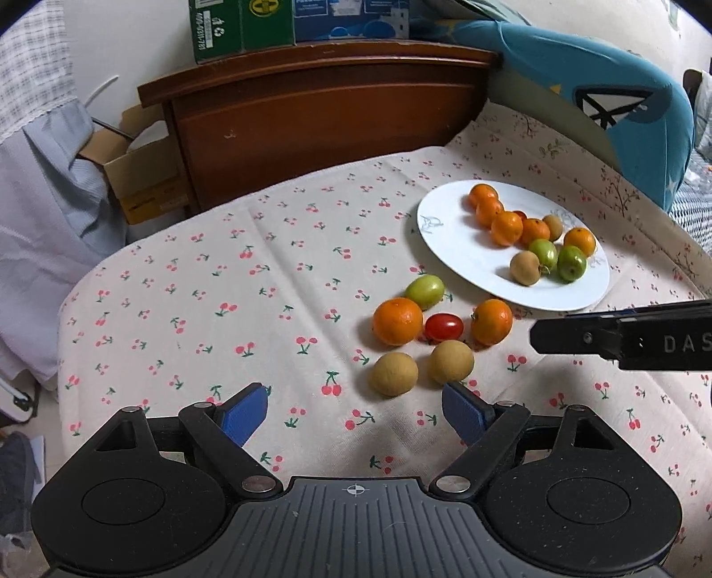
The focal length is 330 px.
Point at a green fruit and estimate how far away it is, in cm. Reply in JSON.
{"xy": [426, 290], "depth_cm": 23.7}
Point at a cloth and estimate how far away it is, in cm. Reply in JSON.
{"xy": [268, 287], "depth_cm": 26.2}
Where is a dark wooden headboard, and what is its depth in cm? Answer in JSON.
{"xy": [253, 121], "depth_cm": 34.5}
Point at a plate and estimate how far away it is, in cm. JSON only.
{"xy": [451, 231], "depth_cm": 30.0}
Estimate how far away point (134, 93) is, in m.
0.511
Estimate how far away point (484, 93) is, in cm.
41.7
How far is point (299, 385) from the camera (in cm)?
20.5
